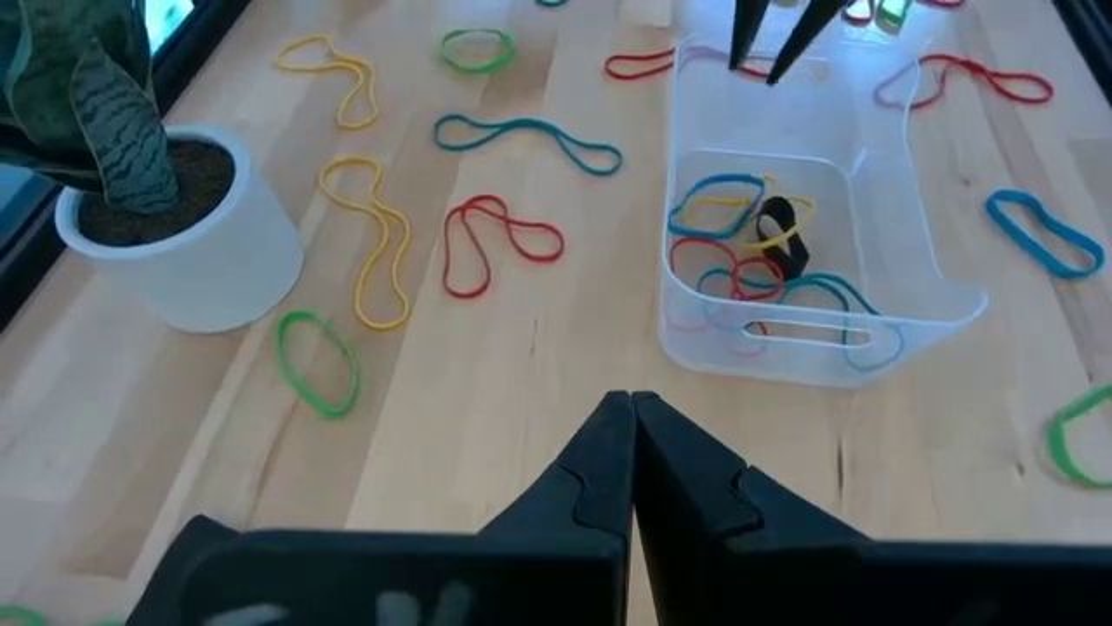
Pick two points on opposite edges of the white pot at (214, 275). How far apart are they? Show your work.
Physical size ≈ 8.7 cm
Opposite edges: (118, 281), (267, 186)
Apparent size = √((267 − 118)² + (281 − 186)²) = 177 px
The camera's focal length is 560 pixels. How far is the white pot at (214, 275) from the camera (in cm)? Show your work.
Depth = focal length × physical size / apparent size = 560 × 8.7 / 177 = 27.5 cm
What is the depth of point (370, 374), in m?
0.31
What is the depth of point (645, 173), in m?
0.39
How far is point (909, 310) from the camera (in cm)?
32.5
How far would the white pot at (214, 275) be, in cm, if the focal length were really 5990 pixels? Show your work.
Depth = focal length × physical size / apparent size = 5990 × 8.7 / 177 = 294.4 cm
